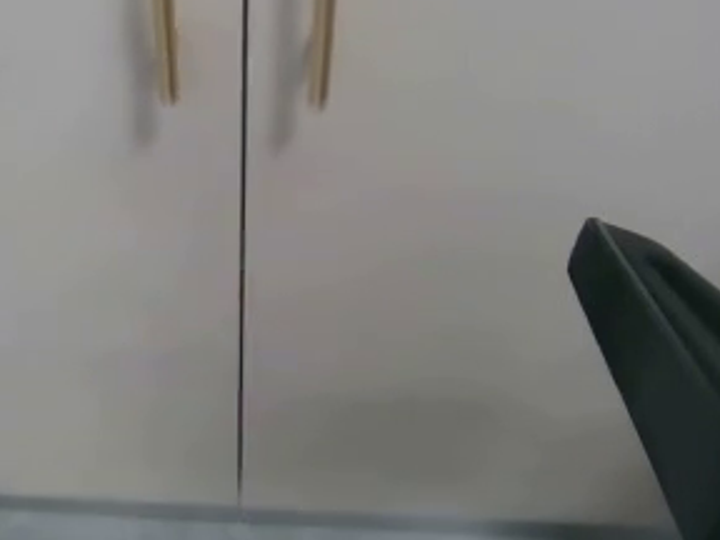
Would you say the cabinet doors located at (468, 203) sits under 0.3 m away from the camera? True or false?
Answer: false
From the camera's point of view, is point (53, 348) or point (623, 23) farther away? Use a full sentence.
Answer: Of the pair point (623, 23) and point (53, 348), the one farther out is point (53, 348).
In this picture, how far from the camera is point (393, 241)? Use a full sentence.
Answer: The z-distance from the camera to point (393, 241) is 0.519 m.
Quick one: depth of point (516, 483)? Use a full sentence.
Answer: The range from the camera to point (516, 483) is 0.714 m.
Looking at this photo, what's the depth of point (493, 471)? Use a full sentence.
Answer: Looking through the camera, point (493, 471) is about 0.698 m away.
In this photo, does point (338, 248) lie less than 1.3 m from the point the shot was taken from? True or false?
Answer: true
